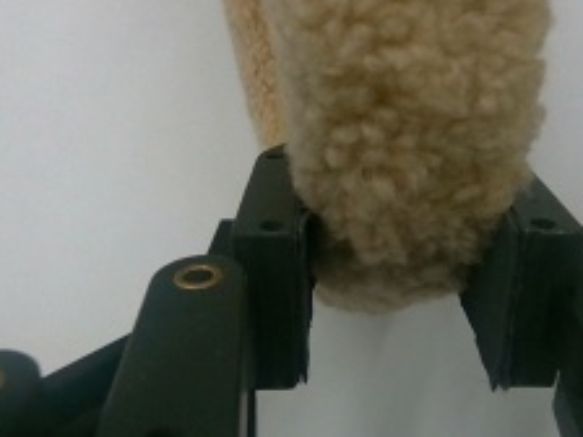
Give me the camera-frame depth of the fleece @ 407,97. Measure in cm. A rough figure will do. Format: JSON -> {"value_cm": 8}
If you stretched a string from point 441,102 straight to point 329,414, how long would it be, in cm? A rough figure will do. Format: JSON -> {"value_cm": 9}
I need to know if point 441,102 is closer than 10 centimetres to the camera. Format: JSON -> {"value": true}
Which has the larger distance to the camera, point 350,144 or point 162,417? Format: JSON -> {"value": "point 350,144"}
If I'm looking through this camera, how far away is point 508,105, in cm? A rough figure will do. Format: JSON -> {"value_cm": 8}
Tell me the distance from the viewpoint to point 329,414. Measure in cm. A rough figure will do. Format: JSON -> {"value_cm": 14}
